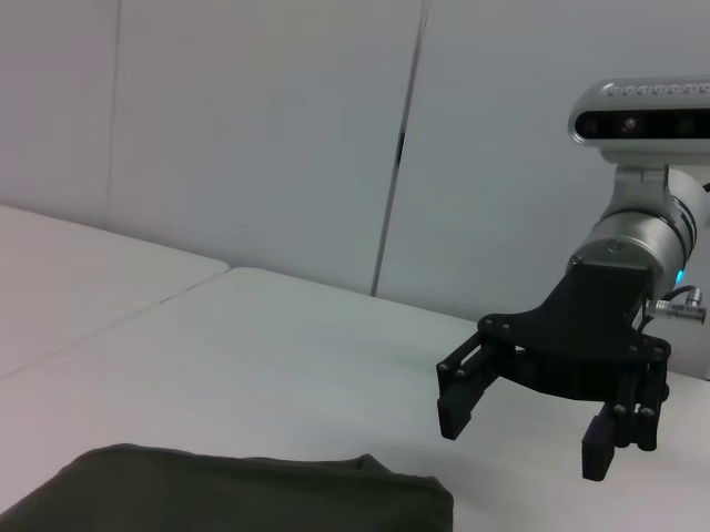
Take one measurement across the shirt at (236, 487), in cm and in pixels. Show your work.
True size ≈ 23.4 cm
Edges: (38, 487), (444, 487)
Apparent size = 444 − 38 = 406 px
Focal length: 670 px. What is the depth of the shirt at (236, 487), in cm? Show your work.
Depth = focal length × true size / apparent size = 670 × 23.4 / 406 = 38.6 cm
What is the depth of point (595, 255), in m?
0.407
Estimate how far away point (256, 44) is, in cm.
76.2
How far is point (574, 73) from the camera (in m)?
0.674
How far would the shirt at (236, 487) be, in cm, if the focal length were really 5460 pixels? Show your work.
Depth = focal length × true size / apparent size = 5460 × 23.4 / 406 = 314.7 cm
